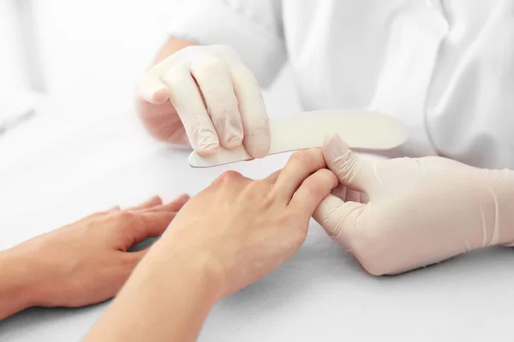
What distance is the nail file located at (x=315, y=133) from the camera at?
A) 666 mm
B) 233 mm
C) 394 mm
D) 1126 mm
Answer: A
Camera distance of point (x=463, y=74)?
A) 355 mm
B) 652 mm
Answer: B
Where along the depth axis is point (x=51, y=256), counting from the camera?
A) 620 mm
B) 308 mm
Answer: A
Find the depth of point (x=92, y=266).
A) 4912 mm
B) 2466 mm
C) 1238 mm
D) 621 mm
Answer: D
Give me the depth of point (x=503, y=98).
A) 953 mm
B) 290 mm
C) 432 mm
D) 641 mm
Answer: D
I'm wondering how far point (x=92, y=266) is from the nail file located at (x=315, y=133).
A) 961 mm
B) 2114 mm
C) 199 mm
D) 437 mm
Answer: C
